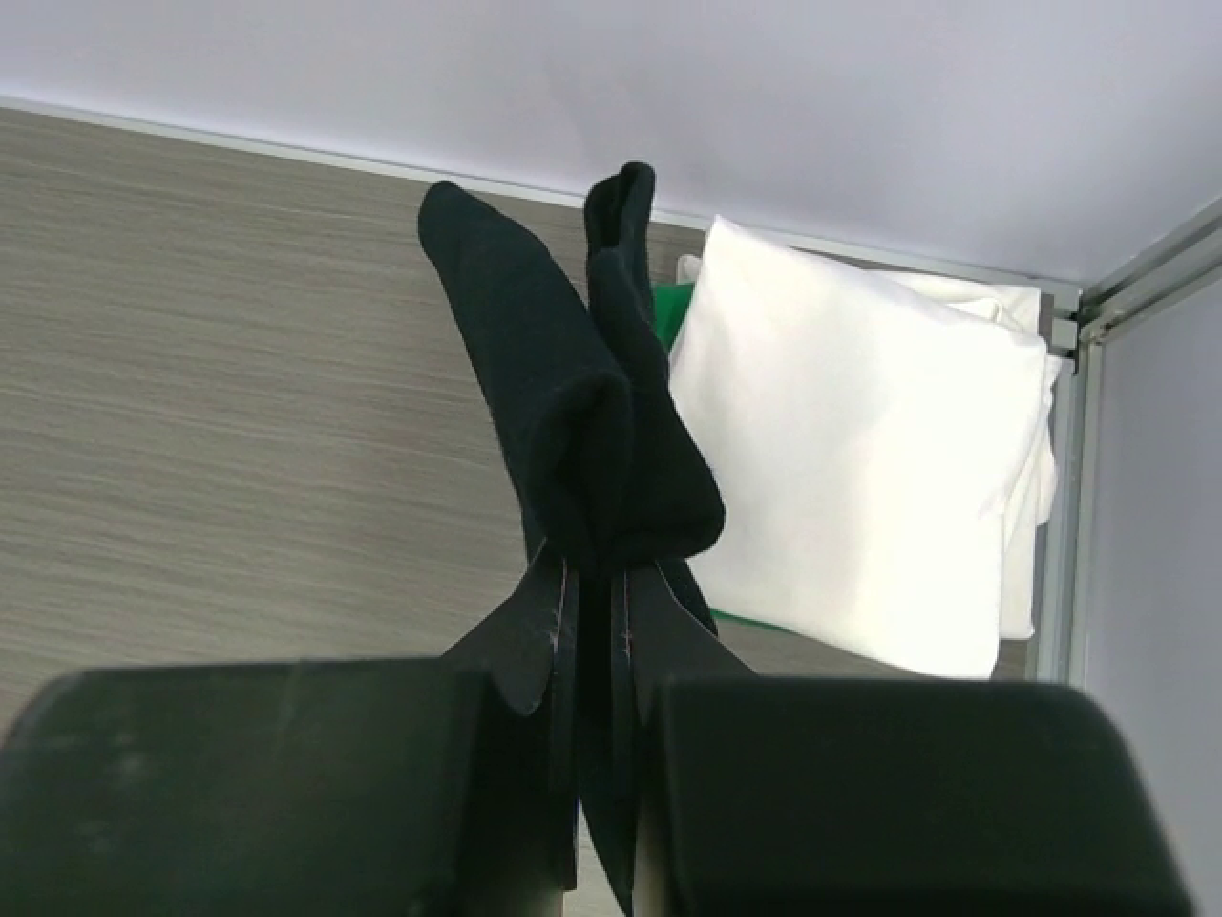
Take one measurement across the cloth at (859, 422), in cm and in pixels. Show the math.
Real size ≈ 22.2 cm
Edges: (796, 630), (902, 283)
Size in pixels = sqrt((902 - 796)^2 + (630 - 283)^2) = 363 px
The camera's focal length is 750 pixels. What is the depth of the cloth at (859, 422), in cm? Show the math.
Depth = focal length * real size / size in pixels = 750 * 22.2 / 363 = 45.9 cm
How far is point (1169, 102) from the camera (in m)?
0.378
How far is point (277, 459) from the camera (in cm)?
50.6
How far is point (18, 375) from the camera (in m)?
0.517
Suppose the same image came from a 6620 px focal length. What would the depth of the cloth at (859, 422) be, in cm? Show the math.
Depth = focal length * real size / size in pixels = 6620 * 22.2 / 363 = 404.9 cm
